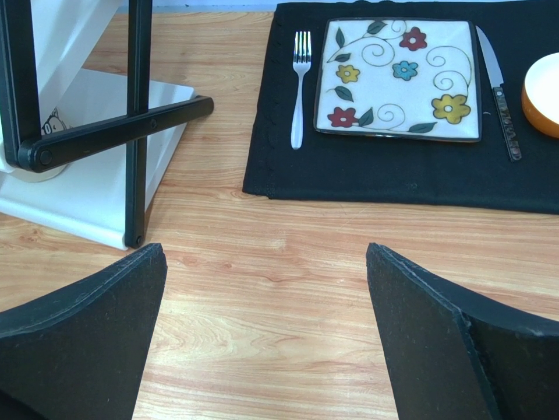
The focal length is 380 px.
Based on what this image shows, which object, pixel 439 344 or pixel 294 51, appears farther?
pixel 294 51

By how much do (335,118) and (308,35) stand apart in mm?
163

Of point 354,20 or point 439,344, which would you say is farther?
point 354,20

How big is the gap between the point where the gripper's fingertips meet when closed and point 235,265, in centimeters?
31.4

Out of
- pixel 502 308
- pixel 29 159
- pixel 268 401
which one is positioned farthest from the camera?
pixel 268 401

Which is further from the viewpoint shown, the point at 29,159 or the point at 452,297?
the point at 29,159

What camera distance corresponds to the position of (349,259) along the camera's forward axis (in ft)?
1.467

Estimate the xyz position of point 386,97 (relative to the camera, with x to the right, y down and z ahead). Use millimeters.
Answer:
(147, -154, 520)

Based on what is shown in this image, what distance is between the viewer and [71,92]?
21.93 inches

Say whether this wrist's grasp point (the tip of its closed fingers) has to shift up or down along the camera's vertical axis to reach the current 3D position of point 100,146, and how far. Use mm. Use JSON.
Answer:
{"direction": "up", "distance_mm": 75}

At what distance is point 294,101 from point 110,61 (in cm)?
31.9

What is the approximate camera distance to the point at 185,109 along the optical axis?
47.1 centimetres

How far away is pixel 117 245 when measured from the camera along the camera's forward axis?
45.5 centimetres

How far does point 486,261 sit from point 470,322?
0.413 metres

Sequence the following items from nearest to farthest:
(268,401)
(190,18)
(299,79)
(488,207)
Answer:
1. (268,401)
2. (488,207)
3. (299,79)
4. (190,18)

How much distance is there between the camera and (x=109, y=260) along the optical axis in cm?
47.1

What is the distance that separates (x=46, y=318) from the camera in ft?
0.249

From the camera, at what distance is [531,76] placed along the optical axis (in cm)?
46.1

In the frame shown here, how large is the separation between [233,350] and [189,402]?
0.229ft

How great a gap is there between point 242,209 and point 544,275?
354mm

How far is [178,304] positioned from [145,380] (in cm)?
8.9

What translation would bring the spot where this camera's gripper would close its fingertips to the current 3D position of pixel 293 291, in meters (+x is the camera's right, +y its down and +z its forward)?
(0.022, 0.078, 0.288)

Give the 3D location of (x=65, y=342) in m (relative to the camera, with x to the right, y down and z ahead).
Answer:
(-0.045, 0.028, 0.077)

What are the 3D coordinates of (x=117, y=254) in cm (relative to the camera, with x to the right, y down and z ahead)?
(-20.7, 5.7, 47.3)

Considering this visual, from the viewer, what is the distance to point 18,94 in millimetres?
258

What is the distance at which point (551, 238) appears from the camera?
0.438 m

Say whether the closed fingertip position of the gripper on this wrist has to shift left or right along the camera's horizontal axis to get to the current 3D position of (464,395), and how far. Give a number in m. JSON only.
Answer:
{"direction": "right", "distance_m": 0.042}
